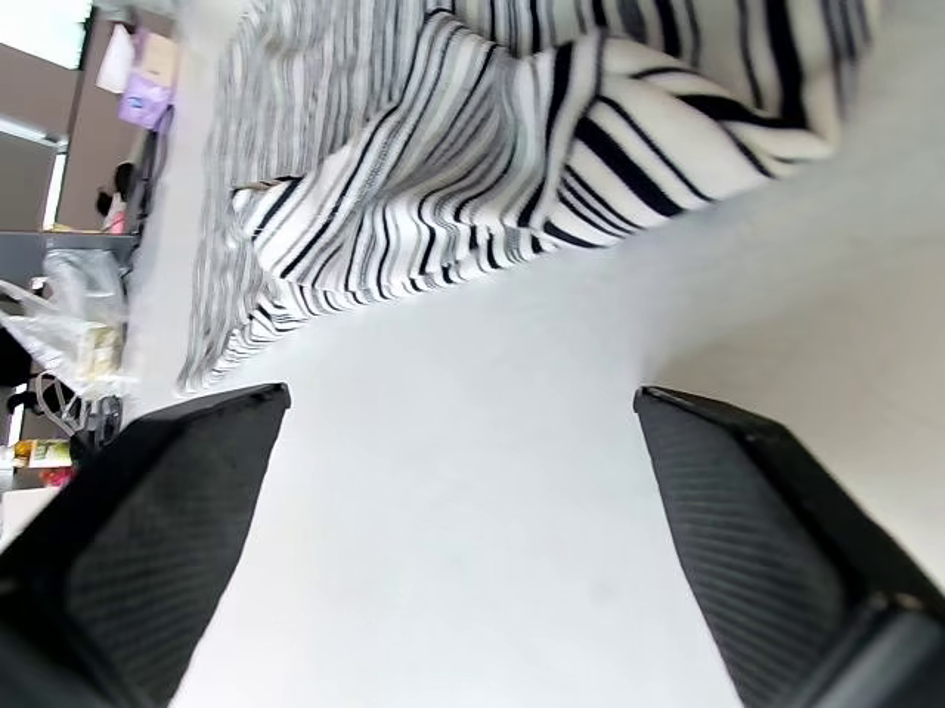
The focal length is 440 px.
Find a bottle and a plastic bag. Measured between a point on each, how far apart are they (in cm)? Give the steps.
Bottle: at (31, 453), depth: about 88.5 cm
Plastic bag: at (70, 331), depth: about 76.3 cm
Offset across the image: about 30.2 cm
Depth offset = 88.5 - 76.3 = 12.2 cm
Straight-line distance = sqrt(offset across the image^2 + depth offset^2) = sqrt(30.2^2 + 12.2^2) = 32.6 cm
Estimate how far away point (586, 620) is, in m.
0.110
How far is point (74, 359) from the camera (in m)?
0.771
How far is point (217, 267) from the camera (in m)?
0.353
